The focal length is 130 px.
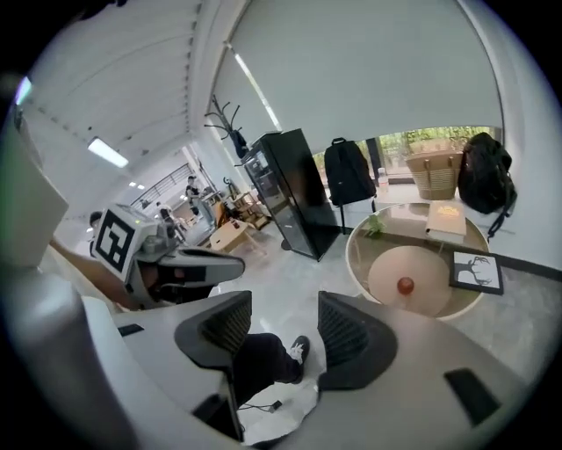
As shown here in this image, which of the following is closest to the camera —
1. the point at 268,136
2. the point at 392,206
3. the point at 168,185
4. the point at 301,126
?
the point at 392,206

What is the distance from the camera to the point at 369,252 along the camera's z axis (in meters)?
0.651

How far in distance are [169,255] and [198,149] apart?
473.9 cm

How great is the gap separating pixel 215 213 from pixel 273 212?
1812 mm

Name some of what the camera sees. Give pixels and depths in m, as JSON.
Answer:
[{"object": "shoe", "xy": [299, 349], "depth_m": 0.621}]

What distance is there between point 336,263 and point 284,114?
1.575 metres

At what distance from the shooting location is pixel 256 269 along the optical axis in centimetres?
161.7

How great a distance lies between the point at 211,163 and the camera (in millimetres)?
3306

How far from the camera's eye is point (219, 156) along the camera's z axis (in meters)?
2.677

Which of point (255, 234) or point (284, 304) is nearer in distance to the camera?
point (284, 304)

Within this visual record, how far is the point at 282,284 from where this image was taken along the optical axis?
1.226 meters

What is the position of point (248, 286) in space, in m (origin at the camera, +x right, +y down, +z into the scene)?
(-0.400, 0.684, 1.421)

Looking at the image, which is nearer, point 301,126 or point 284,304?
point 284,304

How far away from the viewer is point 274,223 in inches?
98.68

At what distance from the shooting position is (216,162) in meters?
2.981

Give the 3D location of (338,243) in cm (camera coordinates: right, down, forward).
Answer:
(57.8, 17.4, 132.0)

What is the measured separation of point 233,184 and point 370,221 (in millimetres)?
3110

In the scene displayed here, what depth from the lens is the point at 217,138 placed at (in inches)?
99.97
